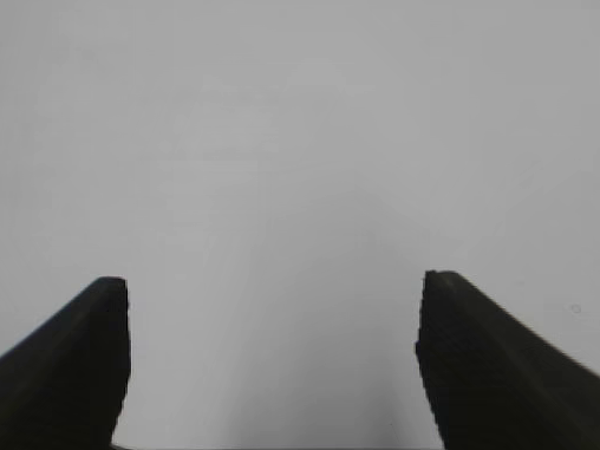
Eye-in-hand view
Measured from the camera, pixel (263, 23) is 0.51 m away.
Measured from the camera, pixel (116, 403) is 0.11 m away.
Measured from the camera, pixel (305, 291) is 0.37 m away.
